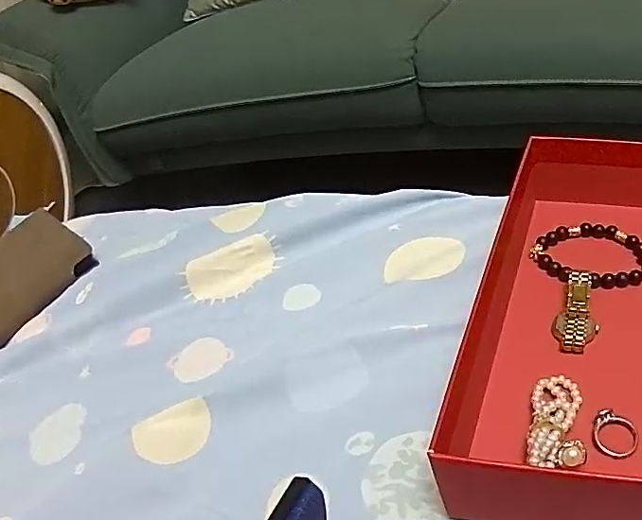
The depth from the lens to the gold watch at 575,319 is 10.8 inches.
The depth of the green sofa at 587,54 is 29.5 inches.
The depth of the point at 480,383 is 10.0 inches.
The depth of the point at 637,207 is 13.4 inches.
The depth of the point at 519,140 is 34.6 inches.
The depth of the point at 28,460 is 12.6 inches.
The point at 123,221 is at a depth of 20.9 inches.
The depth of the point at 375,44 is 35.6 inches.
